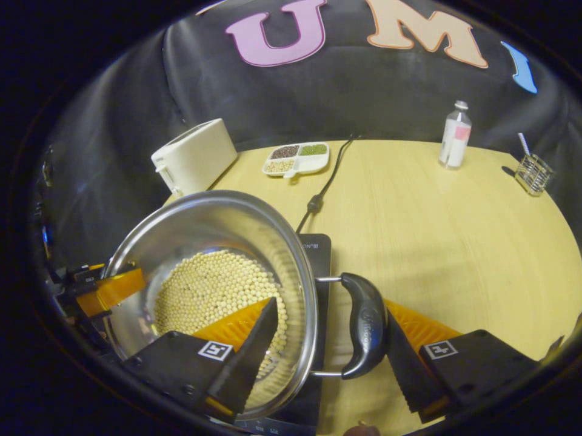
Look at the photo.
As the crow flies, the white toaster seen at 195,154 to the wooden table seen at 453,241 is 0.526 m.
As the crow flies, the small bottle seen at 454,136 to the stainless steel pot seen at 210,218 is 0.473 m.
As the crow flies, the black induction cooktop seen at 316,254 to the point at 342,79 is 0.497 m.
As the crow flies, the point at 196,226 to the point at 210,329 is 0.157 m.
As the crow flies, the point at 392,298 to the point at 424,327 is 0.127 m.
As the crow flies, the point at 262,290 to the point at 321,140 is 0.522 m.
